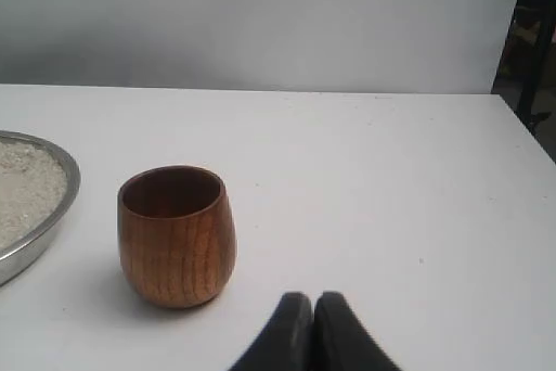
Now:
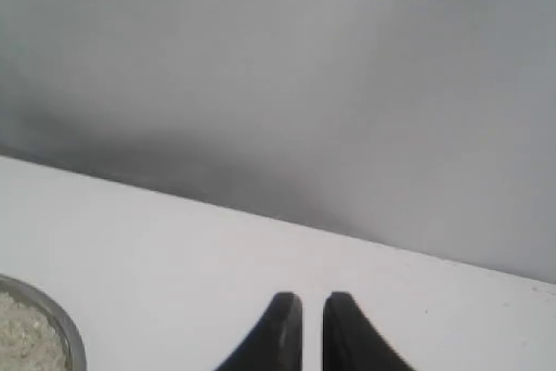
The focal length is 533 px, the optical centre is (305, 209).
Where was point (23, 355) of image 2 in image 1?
[24, 167]
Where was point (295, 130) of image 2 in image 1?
[178, 13]
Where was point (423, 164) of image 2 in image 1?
[281, 18]
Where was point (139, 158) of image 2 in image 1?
[51, 69]
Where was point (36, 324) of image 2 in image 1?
[26, 151]
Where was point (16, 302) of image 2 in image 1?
[4, 143]
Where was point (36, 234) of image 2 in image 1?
out of view
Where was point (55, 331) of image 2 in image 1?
[42, 151]
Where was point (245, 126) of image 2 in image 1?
[136, 18]
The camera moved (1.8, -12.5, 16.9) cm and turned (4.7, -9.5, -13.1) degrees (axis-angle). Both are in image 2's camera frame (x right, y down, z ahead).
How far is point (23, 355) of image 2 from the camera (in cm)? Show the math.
Match in image 1: (24, 167)
Lens distortion: small
Corrected for the turn = (24, 167) rotated by (-4.7, 9.5, 13.1) degrees = (140, 164)
Disparity in y = 164 - 355 = -191 px
Pixels from centre = 164 - 209 = -45 px
Depth = (focal length * move down - pixels from centre * move ahead) / disparity = (533 * (-12.5) - (-45) * 16.9) / (-191) = (-6662.5 - (-760.5)) / (-191) = -5902 / (-191) = 30.9 cm
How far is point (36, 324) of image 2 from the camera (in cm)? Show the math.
Match in image 1: (26, 151)
Lens distortion: small
Corrected for the turn = (26, 151) rotated by (-4.7, 9.5, 13.1) degrees = (145, 150)
Disparity in y = 150 - 324 = -174 px
Pixels from centre = 150 - 209 = -59 px
Depth = (focal length * move down - pixels from centre * move ahead) / disparity = (533 * (-12.5) - (-59) * 16.9) / (-174) = (-6662.5 - (-997.1)) / (-174) = -5665.4 / (-174) = 32.6 cm
